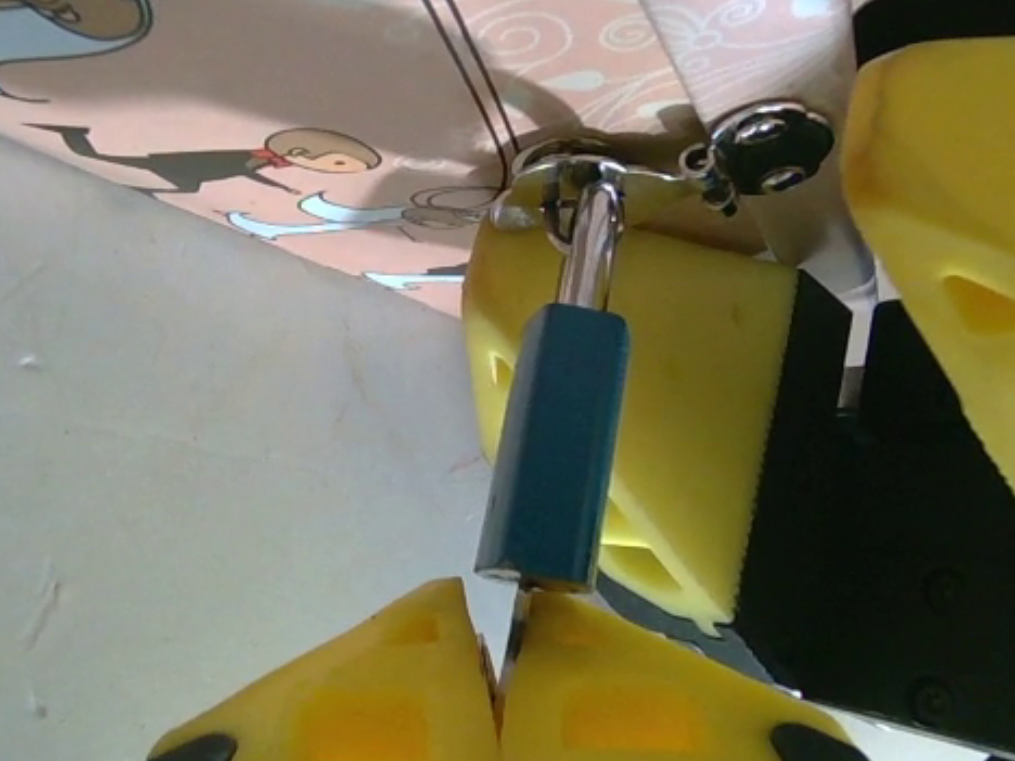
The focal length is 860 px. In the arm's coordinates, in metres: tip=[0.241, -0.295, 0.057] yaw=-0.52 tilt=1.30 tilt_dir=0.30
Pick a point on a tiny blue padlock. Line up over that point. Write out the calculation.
Tiny blue padlock: at (554, 439)
Going straight down, the gripper lands at: (503, 636)
Error right in the image ≈ -0.013 m (as if seen from straight overhead; perspective puts the point's pixel right of the landing spot)
Error up in the image ≈ 0.019 m
Image right, in the arm's axes = (cos(yaw), sin(yaw)) = (cos(-0.52), sin(-0.52)) = (0.868, -0.497)
Image up, in the arm's axes = (-sin(yaw), cos(yaw)) = (0.497, 0.868)
Move = error right × image right + error up × image up = -0.013 × (0.868, -0.497) + 0.019 × (0.497, 0.868) = (-0.002, 0.023) m
New position = tip + move = (0.241, -0.295) + (-0.002, 0.023) = (0.239, -0.272) m
Length of the move = √((-0.002)² + 0.023²) = 0.023 m
Lined up already (within 0.02 m)? 0.023 ≥ 0.02, so no
